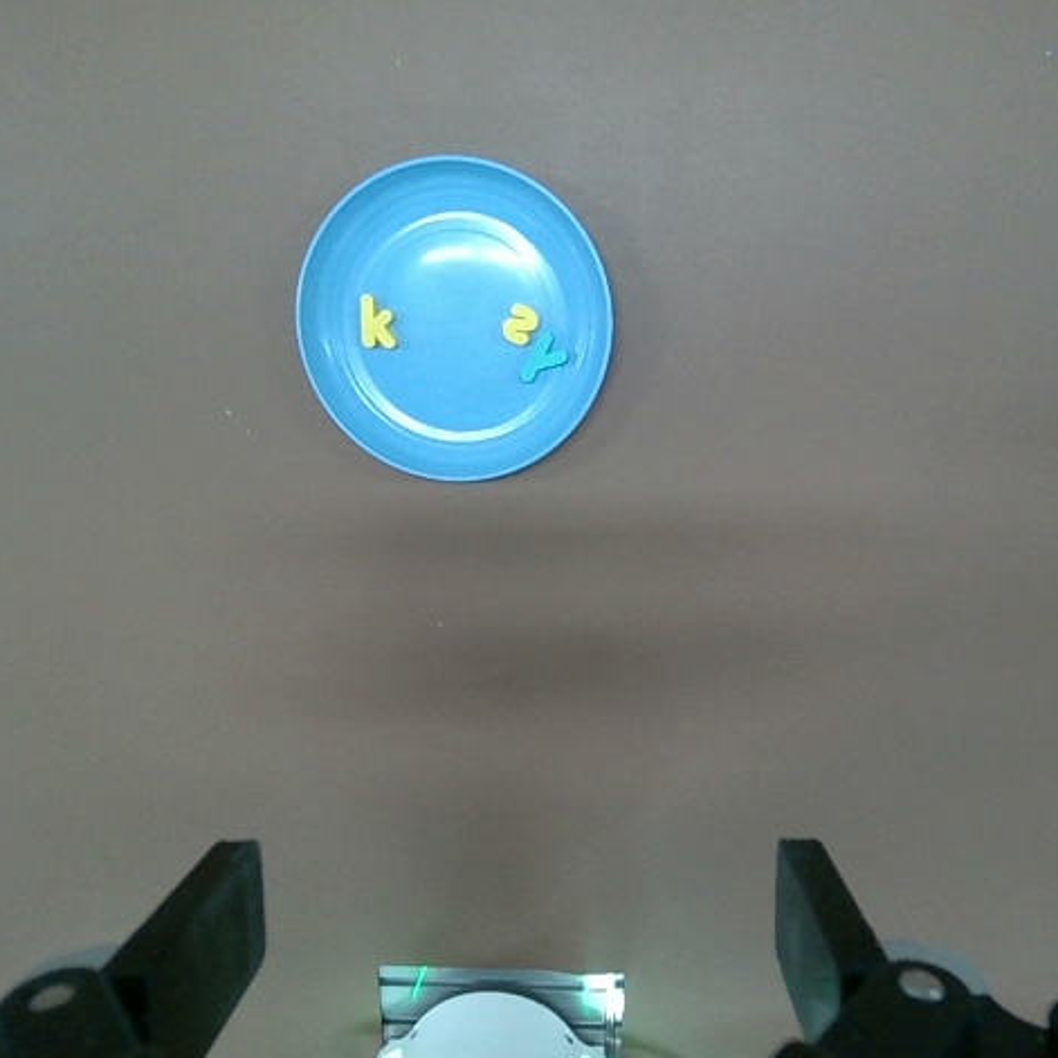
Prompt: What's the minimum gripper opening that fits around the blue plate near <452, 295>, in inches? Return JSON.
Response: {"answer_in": 7.8}

